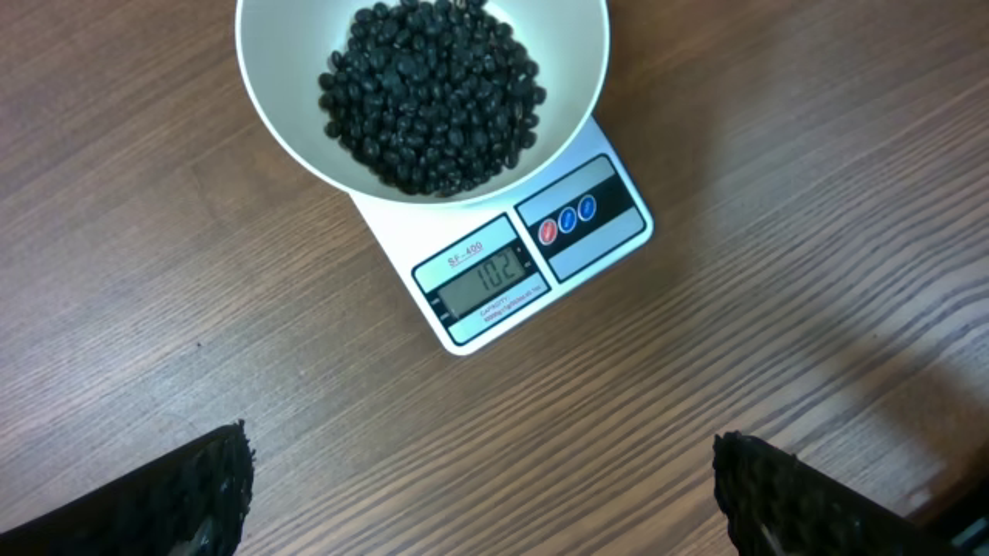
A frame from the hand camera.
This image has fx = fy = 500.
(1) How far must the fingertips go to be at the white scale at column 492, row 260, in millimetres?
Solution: The white scale at column 492, row 260 is 213 mm away.
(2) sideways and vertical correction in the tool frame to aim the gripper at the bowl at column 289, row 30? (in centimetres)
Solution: You'd move 10.4 cm to the left and 7.5 cm up.
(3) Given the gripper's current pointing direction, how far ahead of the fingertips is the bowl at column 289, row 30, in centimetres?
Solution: 21.1 cm or so.
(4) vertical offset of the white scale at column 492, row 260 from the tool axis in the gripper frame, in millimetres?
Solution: Shift 51 mm down.
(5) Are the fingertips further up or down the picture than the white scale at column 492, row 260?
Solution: In the picture, the fingertips appear further down.
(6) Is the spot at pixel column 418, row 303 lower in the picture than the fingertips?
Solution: No.
